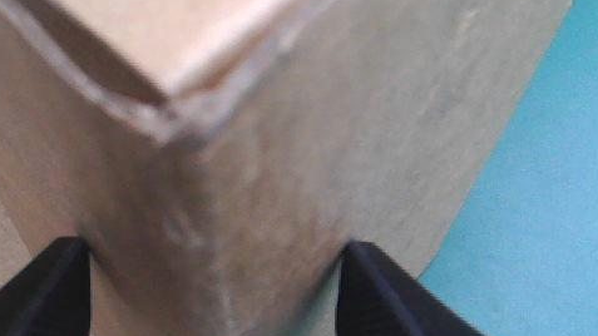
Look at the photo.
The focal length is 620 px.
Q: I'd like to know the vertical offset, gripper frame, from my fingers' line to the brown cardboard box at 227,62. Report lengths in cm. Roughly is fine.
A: up: 6
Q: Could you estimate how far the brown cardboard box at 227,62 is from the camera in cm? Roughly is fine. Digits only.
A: 6
